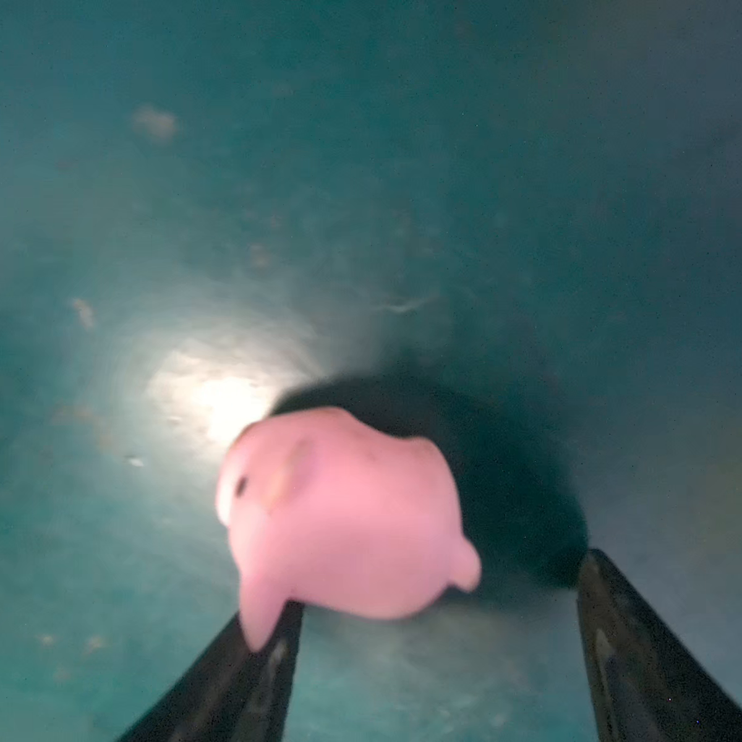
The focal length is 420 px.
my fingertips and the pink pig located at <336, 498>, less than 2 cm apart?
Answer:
no
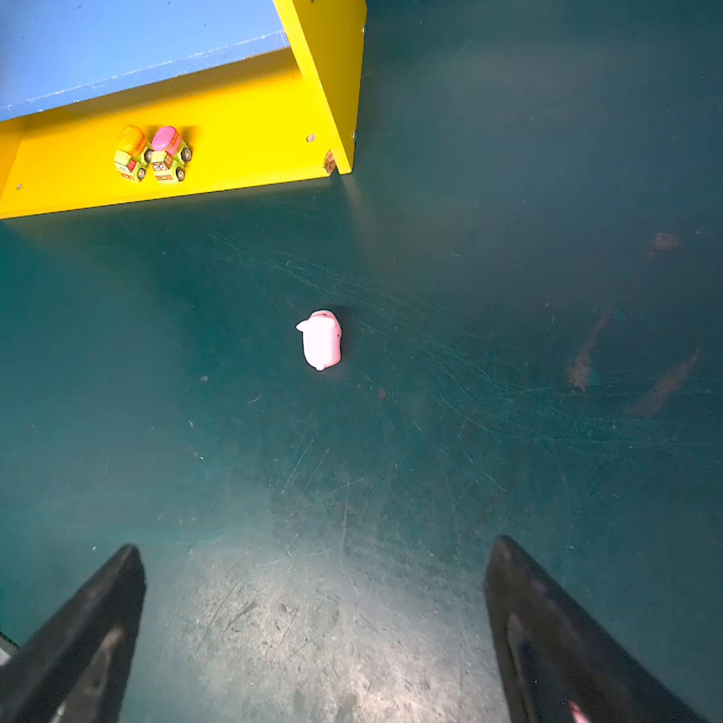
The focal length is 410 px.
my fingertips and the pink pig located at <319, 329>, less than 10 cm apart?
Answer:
no
